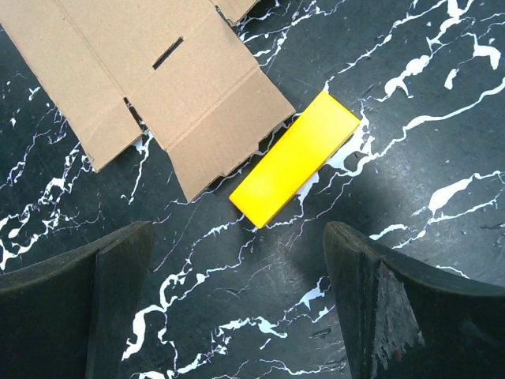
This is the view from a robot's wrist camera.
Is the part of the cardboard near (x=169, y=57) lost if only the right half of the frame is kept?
yes
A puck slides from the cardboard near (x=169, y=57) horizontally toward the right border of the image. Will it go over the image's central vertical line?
yes
